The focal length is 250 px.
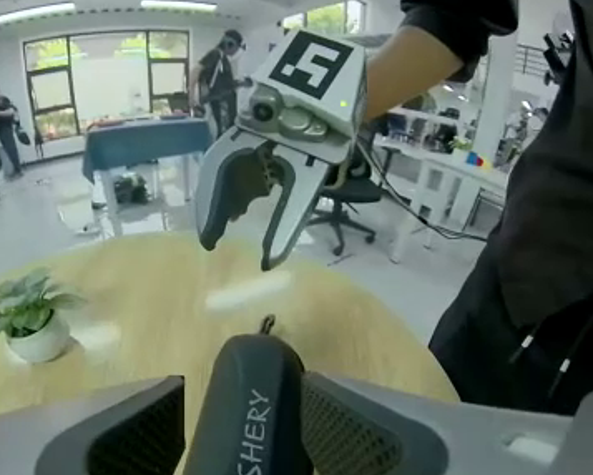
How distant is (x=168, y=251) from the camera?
341 mm

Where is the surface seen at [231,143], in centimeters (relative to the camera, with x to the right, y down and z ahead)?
(-5.5, -8.4, 21.0)

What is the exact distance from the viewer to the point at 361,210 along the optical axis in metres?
2.627

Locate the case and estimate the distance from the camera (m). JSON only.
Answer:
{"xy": [245, 460], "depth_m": 0.097}

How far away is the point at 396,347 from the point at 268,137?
0.804ft

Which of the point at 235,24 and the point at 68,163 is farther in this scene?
the point at 235,24

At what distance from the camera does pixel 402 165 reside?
3.414 meters

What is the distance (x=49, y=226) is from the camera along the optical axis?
1.612m

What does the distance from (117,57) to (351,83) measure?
20.238 ft

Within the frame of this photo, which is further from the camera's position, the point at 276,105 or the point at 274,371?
the point at 276,105

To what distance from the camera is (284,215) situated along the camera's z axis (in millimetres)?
197

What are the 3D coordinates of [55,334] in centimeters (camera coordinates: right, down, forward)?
(-20.9, 8.6, 14.9)

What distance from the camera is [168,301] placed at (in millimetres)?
258

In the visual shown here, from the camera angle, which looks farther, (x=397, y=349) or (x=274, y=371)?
(x=397, y=349)

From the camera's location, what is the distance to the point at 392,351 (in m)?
0.248

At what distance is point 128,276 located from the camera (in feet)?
0.914

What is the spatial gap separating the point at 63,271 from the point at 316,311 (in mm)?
350

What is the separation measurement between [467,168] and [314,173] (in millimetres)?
1487
